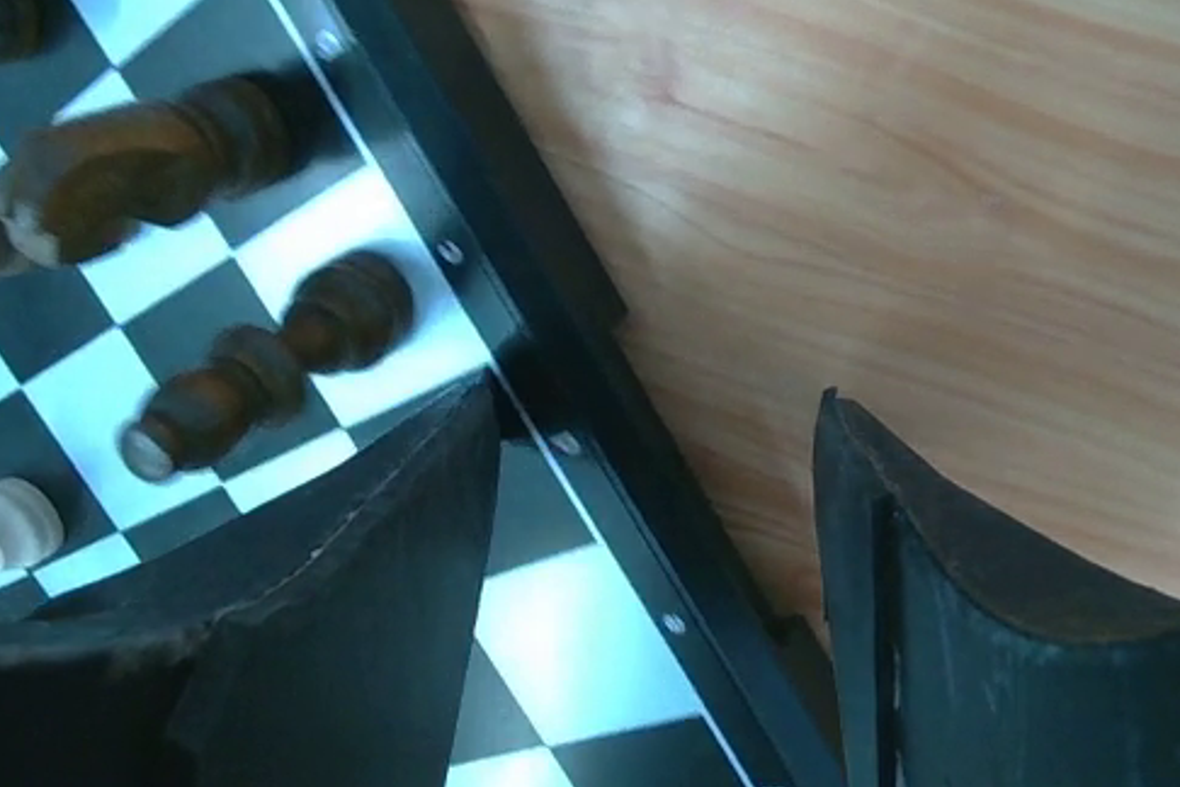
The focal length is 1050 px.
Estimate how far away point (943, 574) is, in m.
0.079
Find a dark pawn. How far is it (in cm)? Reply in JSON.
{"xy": [236, 394], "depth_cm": 12.5}
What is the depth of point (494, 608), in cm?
16.7
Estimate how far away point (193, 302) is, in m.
0.165
